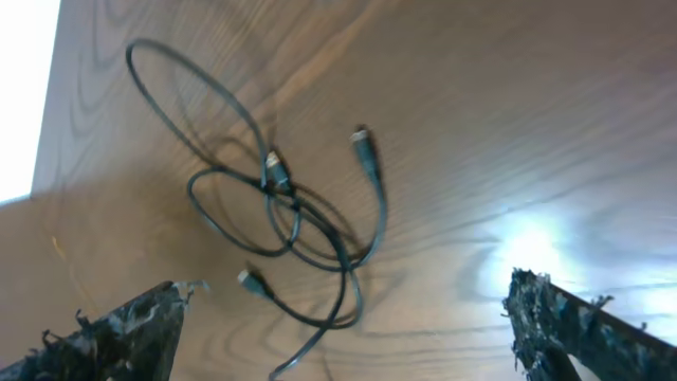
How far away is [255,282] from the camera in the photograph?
0.428 meters

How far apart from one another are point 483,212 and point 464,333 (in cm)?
11.6

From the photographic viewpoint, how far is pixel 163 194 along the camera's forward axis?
1.657 ft

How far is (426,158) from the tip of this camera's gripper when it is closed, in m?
0.186

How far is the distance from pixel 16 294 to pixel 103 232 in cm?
39.9

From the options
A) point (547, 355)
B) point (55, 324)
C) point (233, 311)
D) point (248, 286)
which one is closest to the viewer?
point (547, 355)

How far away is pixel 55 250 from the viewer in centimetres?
94.0

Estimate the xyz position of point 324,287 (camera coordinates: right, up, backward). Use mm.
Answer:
(-12, -107, -374)

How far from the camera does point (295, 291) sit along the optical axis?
40.5 centimetres

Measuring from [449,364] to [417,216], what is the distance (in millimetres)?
148

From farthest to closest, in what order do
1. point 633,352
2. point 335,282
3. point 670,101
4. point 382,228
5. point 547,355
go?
point 335,282, point 382,228, point 670,101, point 547,355, point 633,352

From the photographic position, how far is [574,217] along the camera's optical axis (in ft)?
0.708

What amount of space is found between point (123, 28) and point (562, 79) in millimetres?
474

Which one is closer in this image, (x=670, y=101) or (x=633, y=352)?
(x=633, y=352)

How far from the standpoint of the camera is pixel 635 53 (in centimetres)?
17.5

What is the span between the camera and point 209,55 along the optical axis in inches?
13.84

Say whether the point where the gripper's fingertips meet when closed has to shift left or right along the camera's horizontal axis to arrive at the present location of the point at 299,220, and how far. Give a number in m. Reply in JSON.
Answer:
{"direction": "left", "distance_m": 0.037}

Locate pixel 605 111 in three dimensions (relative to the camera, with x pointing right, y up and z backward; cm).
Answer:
(15.1, 4.3, -19.0)

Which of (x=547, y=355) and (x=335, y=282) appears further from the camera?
(x=335, y=282)

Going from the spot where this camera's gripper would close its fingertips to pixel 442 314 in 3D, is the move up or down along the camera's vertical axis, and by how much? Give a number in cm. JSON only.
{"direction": "down", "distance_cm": 7.5}

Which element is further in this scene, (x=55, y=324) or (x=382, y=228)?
(x=55, y=324)

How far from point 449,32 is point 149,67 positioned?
0.364 meters

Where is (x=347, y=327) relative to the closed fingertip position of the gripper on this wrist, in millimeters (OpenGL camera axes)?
(13, -117, -281)

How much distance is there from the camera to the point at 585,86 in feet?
0.626

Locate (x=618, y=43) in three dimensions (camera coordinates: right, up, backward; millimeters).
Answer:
(148, 76, -178)

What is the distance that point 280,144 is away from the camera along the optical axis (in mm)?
338

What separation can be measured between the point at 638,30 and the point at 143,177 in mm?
573
